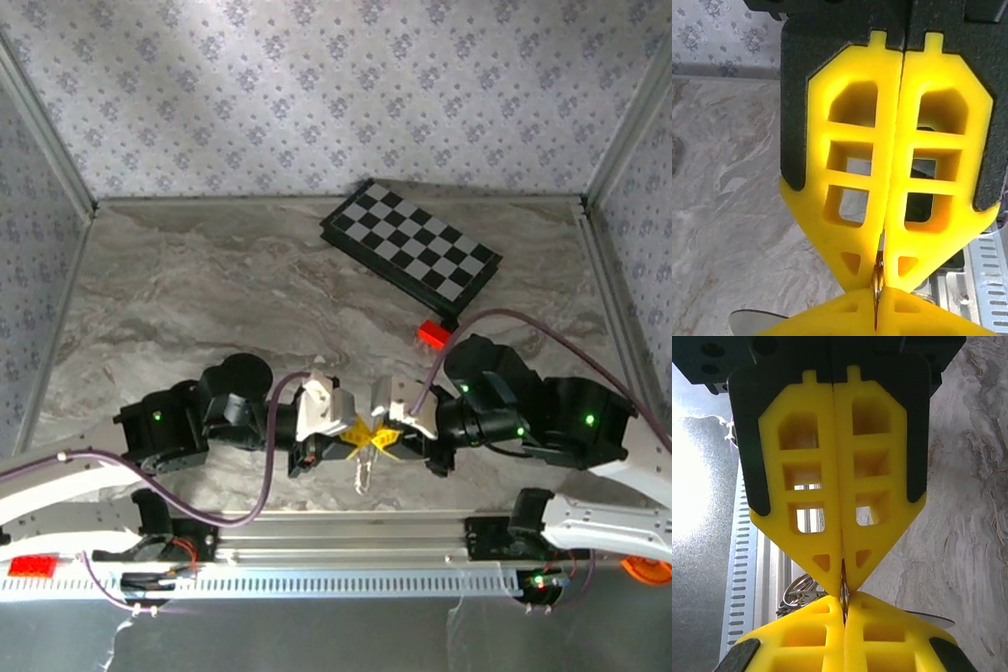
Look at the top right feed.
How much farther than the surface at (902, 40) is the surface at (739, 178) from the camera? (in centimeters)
42.6 cm
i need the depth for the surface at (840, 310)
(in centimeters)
7.9 cm
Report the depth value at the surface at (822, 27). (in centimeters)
7.9 cm
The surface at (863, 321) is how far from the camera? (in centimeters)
7.3 cm
